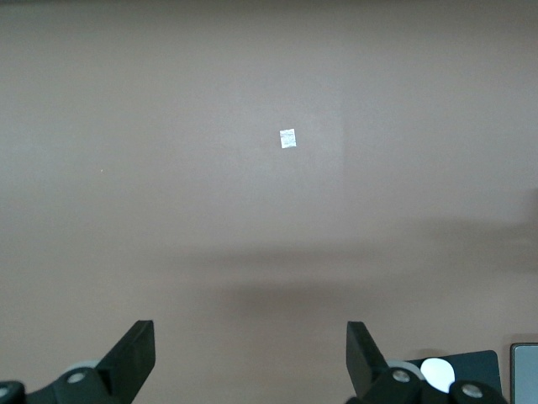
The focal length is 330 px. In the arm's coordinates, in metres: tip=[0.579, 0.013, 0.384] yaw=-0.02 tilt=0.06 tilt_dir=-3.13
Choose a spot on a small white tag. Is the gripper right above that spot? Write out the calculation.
Small white tag: pixel (288, 134)
Going straight down, the gripper lands at: (279, 221)
Error right in the picture: about 0.019 m
Error up in the picture: about 0.145 m
Picture right, in the arm's axes = (cos(yaw), sin(yaw)) = (cos(-0.02), sin(-0.02)) = (1.000, -0.020)
Picture up, in the arm's axes = (-sin(yaw), cos(yaw)) = (0.020, 1.000)
Move = error right * picture right + error up * picture up = 0.019 * (1.000, -0.020) + 0.145 * (0.020, 1.000) = (0.022, 0.145) m
New position = tip + move = (0.579, 0.013) + (0.022, 0.145) = (0.601, 0.158) m
Length of the move = sqrt(0.022^2 + 0.145^2) = 0.147 m
Lined up (within 0.02 m)? 0.147 >= 0.02, so no
